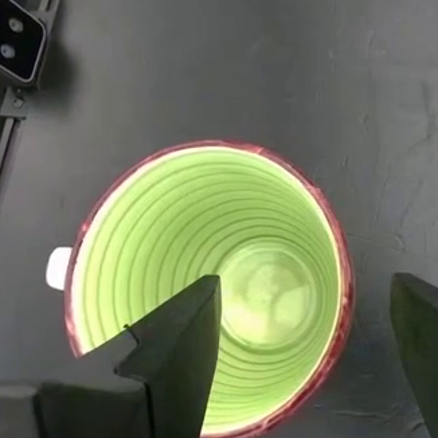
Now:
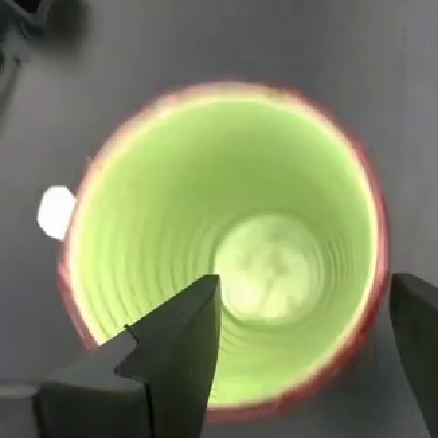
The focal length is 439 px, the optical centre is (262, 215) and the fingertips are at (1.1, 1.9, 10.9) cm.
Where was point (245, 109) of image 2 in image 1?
[218, 160]
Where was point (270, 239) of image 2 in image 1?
[263, 265]
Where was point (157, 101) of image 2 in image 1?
[143, 162]
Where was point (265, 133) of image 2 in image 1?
[238, 178]
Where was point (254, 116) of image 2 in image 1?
[227, 164]
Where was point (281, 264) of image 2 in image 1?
[275, 286]
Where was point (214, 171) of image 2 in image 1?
[200, 212]
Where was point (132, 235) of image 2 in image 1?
[132, 271]
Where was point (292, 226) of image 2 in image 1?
[281, 251]
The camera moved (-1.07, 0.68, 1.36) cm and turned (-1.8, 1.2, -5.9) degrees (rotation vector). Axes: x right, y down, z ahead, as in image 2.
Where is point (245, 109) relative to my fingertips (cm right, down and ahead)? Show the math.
In image 1: (218, 160)
Lens distortion: small
Without the rotation = (218, 160) rotated by (1.8, -1.2, 5.9) degrees = (215, 141)
Shift in y = 141 - 109 = 32 px
Pixels from centre = 141 - 215 = -74 px
Depth = (focal length × move down - pixels from centre × move ahead) / shift = (439 × 0.68 - (-74) × 1.36) / 32 = (298.52 - (-100.64)) / 32 = 399.16 / 32 = 12.5 cm
Right of the camera = (x - centre x) × depth / focal length = (245 - 262) × 12.5 / 439 = -0.5 cm
Down from the camera = (y - centre y) × depth / focal length = (109 - 215) × 12.5 / 439 = -3.0 cm
Offset = (right, down, depth) - fingertips = (-0.5, -3.0, 12.5) - (1.1, 1.9, 10.9) = (-1.6, -4.9, 1.6) cm
Would the fingertips close on that exact spot? no
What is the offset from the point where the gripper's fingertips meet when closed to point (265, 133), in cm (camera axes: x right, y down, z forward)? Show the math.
In image 1: (238, 178)
Lens distortion: small
Without the rotation = (238, 178) rotated by (1.8, -1.2, 5.9) degrees = (233, 161)
Shift in x = 233 - 265 = -32 px
Pixels from centre = 233 - 262 = -29 px
Depth = (focal length × move right - pixels from centre × move ahead) / shift = (439 × (-1.07) - (-29) × 1.36) / (-32) = (-469.73 - (-39.44)) / (-32) = -430.29 / (-32) = 13.4 cm
Right of the camera = (x - centre x) × depth / focal length = (265 - 262) × 13.4 / 439 = 0.1 cm
Down from the camera = (y - centre y) × depth / focal length = (133 - 215) × 13.4 / 439 = -2.5 cm
Offset = (right, down, depth) - fingertips = (0.1, -2.5, 13.4) - (1.1, 1.9, 10.9) = (-1.0, -4.4, 2.5) cm
Would the fingertips close on that exact spot? no
